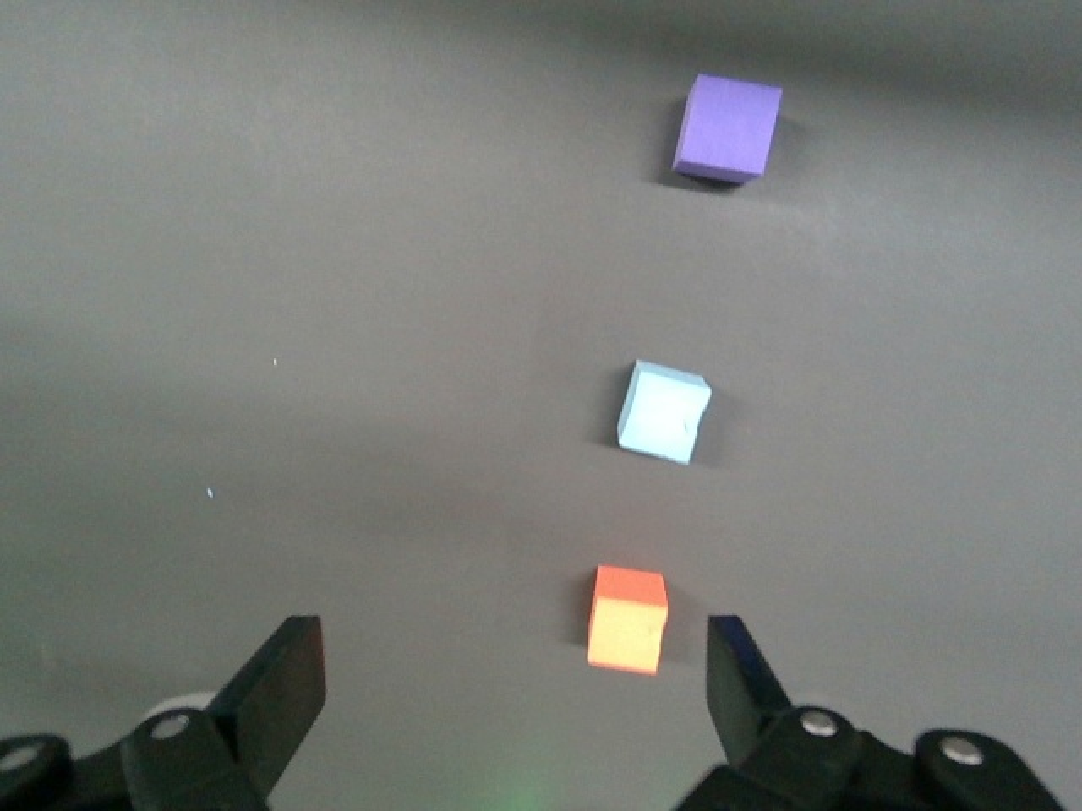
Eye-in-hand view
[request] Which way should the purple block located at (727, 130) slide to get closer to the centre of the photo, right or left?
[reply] left
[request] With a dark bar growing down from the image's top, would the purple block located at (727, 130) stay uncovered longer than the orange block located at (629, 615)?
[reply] no
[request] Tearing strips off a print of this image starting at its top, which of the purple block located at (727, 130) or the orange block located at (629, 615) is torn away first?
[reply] the purple block
